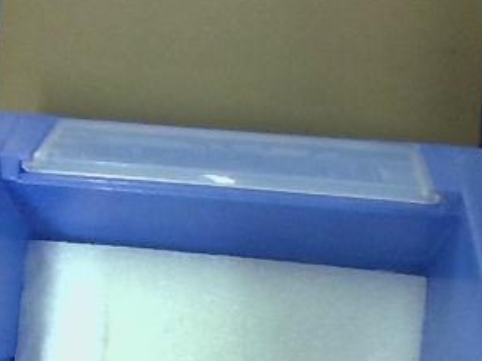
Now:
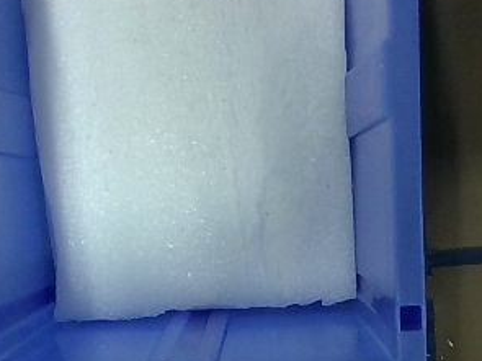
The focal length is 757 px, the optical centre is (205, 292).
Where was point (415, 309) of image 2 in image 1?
out of view
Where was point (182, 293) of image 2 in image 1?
out of view
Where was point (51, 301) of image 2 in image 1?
out of view
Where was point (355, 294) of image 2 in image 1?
out of view
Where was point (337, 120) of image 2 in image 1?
out of view
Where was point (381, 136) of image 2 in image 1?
out of view
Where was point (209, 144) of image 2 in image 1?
out of view
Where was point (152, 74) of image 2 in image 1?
out of view
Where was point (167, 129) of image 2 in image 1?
out of view
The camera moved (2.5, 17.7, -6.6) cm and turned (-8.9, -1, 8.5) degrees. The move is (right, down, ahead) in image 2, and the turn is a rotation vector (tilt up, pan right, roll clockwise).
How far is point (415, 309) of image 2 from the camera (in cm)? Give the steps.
In image 1: out of view, so can't triangulate
Estimated depth ≈ 30.6 cm
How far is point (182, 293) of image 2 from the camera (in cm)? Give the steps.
In image 1: out of view, so can't triangulate
Estimated depth ≈ 41.5 cm
